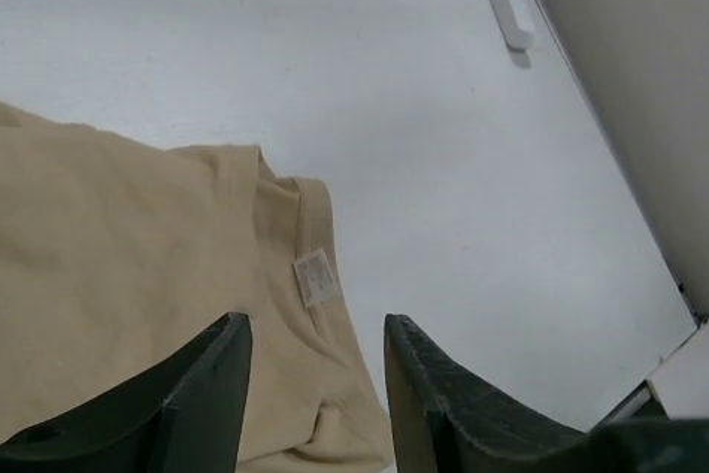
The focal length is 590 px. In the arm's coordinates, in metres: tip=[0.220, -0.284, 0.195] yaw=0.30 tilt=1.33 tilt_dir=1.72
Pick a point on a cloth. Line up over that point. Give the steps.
Cloth: at (39, 258)
Where the gripper would land: (136, 417)
Error right in the picture ≈ -0.060 m
Error up in the picture ≈ 0.064 m
Picture right, in the arm's axes = (cos(yaw), sin(yaw)) = (cos(0.30), sin(0.30)) = (0.955, 0.296)
Picture up, in the arm's axes = (-sin(yaw), cos(yaw)) = (-0.296, 0.955)
Move = error right × picture right + error up × picture up = -0.060 × (0.955, 0.296) + 0.064 × (-0.296, 0.955) = (-0.076, 0.043) m
Target = tip + move = (0.220, -0.284) + (-0.076, 0.043) = (0.144, -0.241) m
Length of the move = √((-0.076)² + 0.043²) = 0.087 m
Lined up already (within 0.02 m)? 0.087 ≥ 0.02, so no
